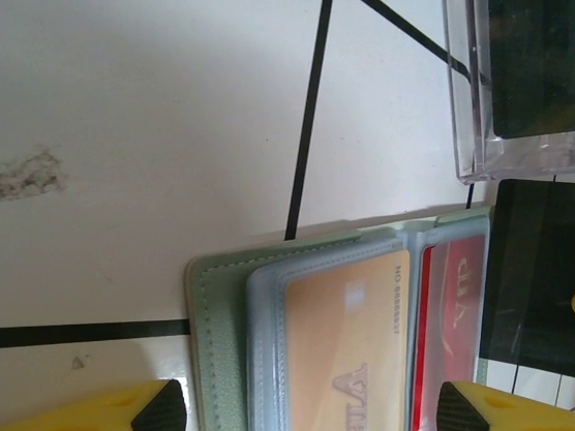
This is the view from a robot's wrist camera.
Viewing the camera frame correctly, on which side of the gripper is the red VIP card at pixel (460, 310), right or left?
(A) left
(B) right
B
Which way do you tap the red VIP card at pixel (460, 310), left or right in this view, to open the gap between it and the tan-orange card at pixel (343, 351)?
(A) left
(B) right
B
